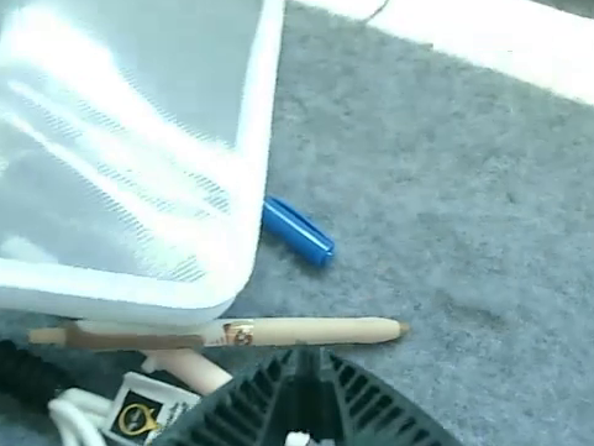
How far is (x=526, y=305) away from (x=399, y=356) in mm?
67

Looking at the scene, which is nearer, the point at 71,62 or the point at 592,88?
the point at 71,62

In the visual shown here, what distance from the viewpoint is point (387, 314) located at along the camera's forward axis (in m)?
0.242

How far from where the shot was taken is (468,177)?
27.7 centimetres

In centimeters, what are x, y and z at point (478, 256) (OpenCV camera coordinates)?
(8.6, 1.6, 25.8)

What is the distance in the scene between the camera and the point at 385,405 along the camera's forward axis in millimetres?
106

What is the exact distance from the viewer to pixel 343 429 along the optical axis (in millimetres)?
99

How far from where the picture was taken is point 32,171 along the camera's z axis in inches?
10.01

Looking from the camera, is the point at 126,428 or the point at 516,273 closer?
the point at 126,428

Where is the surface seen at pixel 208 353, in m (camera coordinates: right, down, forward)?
(-0.036, 0.053, 0.229)

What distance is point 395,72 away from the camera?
30.2 centimetres

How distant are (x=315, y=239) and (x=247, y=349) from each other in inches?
2.15

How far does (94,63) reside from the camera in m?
0.284

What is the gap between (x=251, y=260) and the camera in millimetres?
207

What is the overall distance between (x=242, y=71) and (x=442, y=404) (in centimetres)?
18.8

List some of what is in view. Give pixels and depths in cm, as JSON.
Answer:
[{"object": "blue cap", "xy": [299, 230], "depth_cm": 24.4}, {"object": "wooden pen", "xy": [237, 334], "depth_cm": 21.6}]

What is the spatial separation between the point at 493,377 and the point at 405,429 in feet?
0.511

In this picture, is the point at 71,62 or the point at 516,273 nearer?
the point at 516,273
